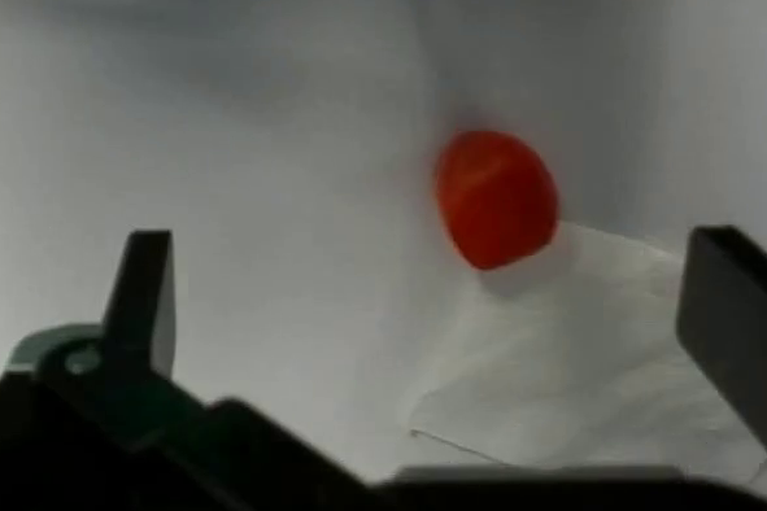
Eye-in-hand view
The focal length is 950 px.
Am I right that the red toy is wider than 22 millimetres?
yes
